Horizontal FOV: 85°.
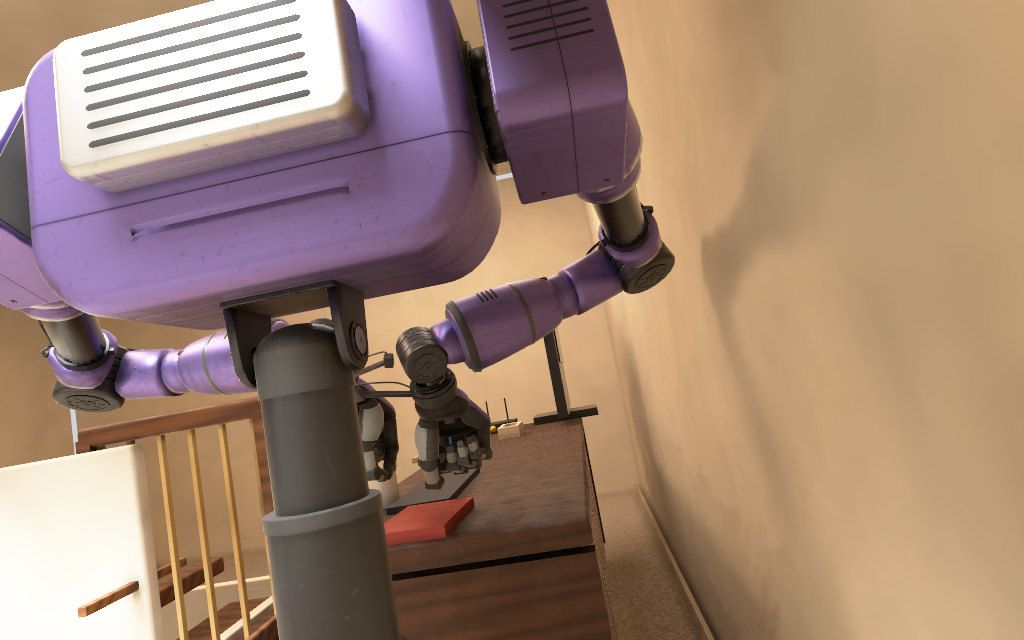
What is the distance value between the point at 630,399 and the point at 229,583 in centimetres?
240.9

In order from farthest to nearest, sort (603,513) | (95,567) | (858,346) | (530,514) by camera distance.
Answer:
1. (603,513)
2. (95,567)
3. (530,514)
4. (858,346)

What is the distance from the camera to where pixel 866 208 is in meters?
0.517

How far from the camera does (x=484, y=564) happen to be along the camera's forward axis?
1057 mm

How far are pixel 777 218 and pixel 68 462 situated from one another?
1597mm

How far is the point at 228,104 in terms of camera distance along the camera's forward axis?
53.4cm

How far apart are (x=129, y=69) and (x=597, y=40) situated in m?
0.461

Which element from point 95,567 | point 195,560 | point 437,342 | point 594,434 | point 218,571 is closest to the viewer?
point 437,342

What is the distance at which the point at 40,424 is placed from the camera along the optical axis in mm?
4602

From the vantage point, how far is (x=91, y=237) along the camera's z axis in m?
0.593

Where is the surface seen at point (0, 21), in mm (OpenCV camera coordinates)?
(-1906, -1112, 2084)

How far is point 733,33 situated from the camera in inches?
29.63

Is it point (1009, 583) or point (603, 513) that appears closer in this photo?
point (1009, 583)

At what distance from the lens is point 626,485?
439.6cm

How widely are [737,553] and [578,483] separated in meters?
0.414

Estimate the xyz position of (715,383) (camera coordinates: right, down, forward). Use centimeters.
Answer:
(44.7, 13.9, 122.8)

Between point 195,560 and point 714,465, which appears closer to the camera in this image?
point 714,465

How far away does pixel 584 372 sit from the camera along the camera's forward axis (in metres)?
4.501

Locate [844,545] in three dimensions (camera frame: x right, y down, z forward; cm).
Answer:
(42.2, 28.6, 71.0)

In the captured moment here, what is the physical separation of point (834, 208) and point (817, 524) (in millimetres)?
466

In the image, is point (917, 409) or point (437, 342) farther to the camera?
point (437, 342)

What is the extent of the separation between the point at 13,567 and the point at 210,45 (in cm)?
146.1

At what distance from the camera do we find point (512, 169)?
0.625 m
